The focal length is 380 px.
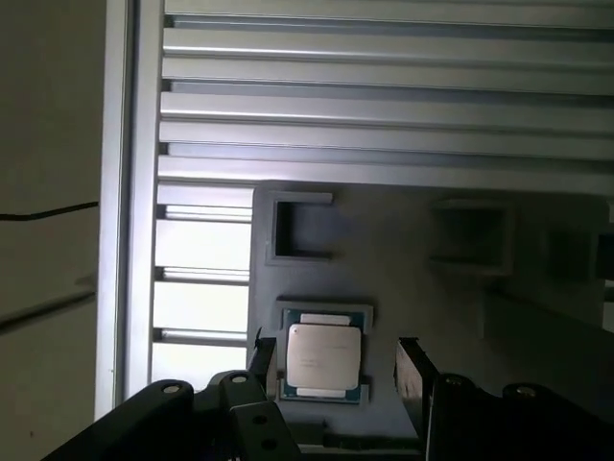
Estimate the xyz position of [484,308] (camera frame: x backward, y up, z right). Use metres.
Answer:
(-0.230, -0.045, 0.107)

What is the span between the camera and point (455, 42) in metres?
0.232

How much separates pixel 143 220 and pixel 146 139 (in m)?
0.051

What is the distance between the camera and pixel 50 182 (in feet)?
3.510

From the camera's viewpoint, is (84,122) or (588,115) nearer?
(588,115)

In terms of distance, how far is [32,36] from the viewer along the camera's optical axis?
1.061 metres

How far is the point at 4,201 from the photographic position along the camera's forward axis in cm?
107.0

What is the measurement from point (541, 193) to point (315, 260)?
5.83 inches

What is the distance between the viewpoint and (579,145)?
0.231 m

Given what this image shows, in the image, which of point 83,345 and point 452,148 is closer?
point 452,148

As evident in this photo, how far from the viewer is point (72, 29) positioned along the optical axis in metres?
1.059

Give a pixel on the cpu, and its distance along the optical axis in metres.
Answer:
(325, 356), 0.218 metres

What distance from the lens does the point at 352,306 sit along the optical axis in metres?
0.221

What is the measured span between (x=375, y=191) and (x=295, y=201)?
0.198 ft

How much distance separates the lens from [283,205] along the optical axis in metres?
0.207

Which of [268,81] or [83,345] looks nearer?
[268,81]

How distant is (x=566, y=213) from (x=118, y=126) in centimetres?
28.3

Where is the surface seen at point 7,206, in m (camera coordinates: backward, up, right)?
(-1.071, 0.080, -0.859)
